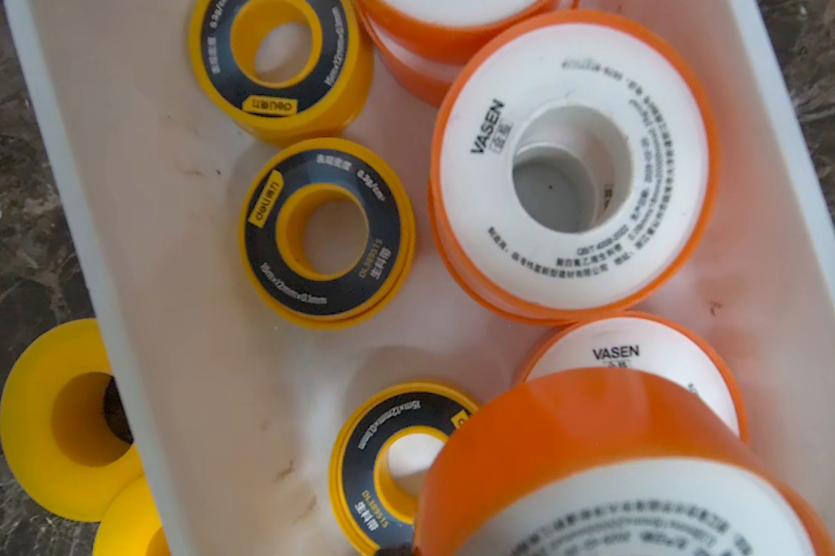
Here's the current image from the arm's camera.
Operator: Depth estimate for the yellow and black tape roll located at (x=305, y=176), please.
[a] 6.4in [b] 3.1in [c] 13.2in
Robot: a
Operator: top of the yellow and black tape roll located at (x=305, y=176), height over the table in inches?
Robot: 0.9in
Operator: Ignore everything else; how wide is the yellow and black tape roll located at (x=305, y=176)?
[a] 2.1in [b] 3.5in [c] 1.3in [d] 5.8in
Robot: a
